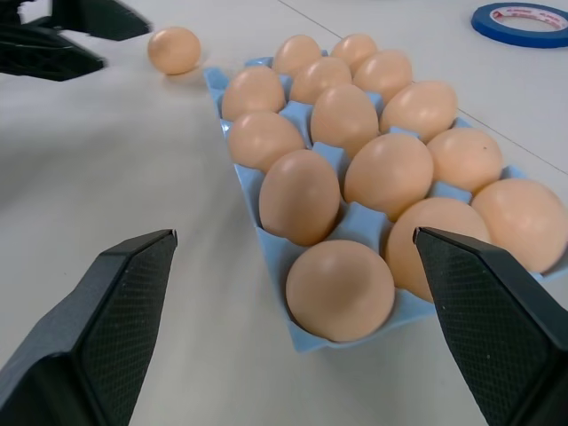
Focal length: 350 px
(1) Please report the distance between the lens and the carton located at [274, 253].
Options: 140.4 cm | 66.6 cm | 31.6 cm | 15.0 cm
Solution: 15.0 cm
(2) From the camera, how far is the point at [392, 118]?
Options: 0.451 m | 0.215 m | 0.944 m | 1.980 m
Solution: 0.215 m
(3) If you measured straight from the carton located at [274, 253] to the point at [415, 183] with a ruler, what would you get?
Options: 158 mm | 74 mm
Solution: 74 mm
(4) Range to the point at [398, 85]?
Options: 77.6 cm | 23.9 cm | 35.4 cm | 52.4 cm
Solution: 23.9 cm
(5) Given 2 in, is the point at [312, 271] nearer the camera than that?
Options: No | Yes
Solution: No
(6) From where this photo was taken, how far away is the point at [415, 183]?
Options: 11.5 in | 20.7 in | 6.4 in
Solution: 6.4 in
